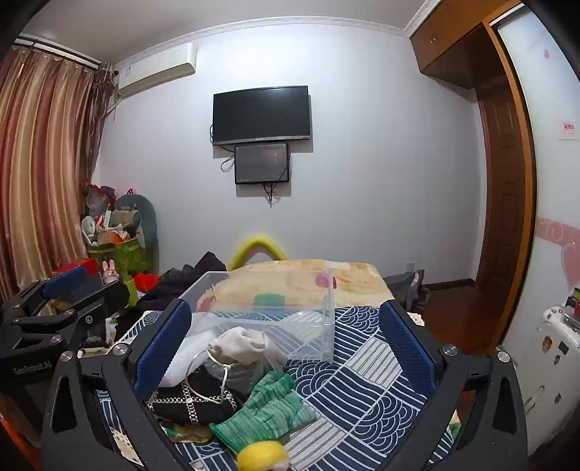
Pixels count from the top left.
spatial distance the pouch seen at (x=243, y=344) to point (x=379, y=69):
2.08 metres
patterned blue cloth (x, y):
(x=363, y=380)
